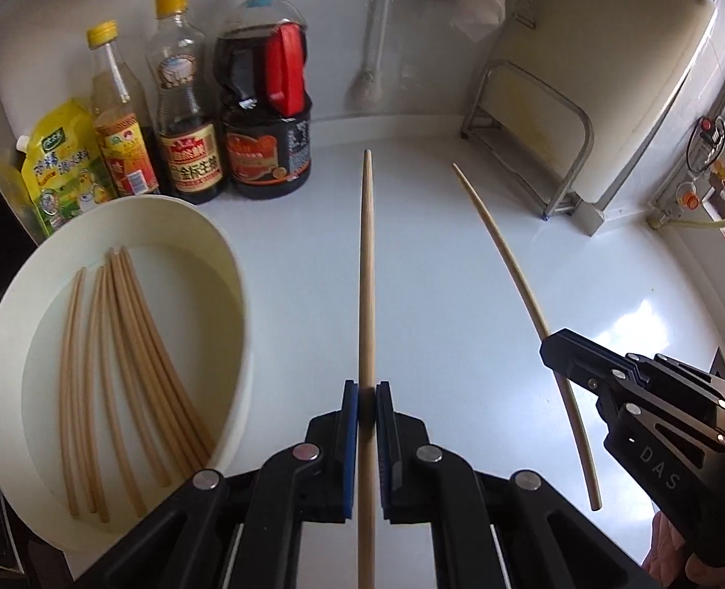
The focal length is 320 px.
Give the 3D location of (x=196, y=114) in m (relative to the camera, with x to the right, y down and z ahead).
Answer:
(-0.166, -0.182, 0.253)

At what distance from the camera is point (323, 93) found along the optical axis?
1.193 ft

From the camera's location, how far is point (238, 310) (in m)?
0.241

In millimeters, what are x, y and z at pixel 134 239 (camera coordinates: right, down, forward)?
(-227, -57, 256)

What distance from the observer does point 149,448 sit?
0.555 ft

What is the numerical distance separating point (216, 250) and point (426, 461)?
22.0cm

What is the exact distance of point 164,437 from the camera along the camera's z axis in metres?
0.178

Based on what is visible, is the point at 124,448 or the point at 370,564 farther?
the point at 124,448

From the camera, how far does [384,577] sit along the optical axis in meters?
0.163

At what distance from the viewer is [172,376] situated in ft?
0.658

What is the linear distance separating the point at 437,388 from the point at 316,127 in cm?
36.1

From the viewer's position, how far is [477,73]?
400 millimetres

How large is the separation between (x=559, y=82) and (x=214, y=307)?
1.552 ft

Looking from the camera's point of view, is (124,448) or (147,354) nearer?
(124,448)

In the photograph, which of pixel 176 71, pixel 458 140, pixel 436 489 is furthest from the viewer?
pixel 458 140

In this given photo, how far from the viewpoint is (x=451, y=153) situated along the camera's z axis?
450 millimetres

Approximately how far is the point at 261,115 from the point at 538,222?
1.208ft

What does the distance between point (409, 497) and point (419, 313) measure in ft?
0.752

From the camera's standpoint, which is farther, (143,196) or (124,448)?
(143,196)

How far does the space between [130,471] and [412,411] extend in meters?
0.223

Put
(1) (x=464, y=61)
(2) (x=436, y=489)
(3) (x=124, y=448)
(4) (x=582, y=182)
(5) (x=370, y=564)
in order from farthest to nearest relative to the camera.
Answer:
1. (1) (x=464, y=61)
2. (4) (x=582, y=182)
3. (3) (x=124, y=448)
4. (5) (x=370, y=564)
5. (2) (x=436, y=489)

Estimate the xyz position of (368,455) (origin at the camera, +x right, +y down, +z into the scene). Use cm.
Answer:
(0.2, 6.0, 10.8)

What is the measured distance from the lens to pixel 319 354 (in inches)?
10.09
